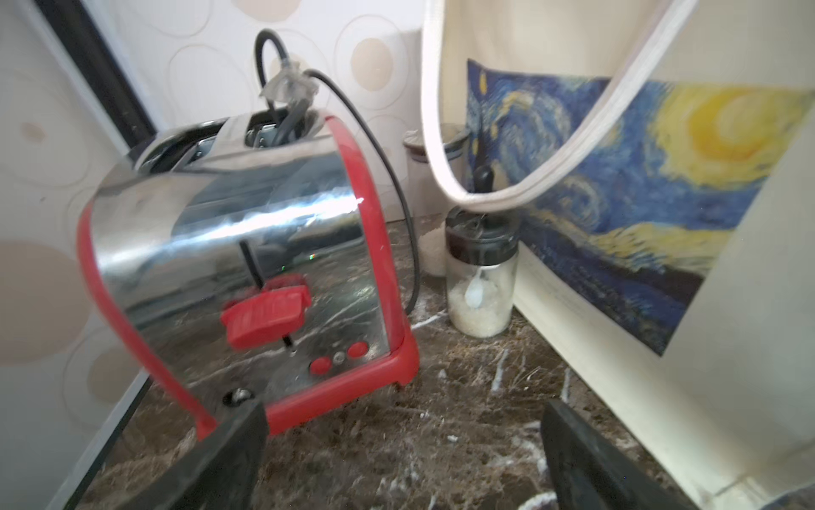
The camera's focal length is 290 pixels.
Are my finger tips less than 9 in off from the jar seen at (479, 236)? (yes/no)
yes

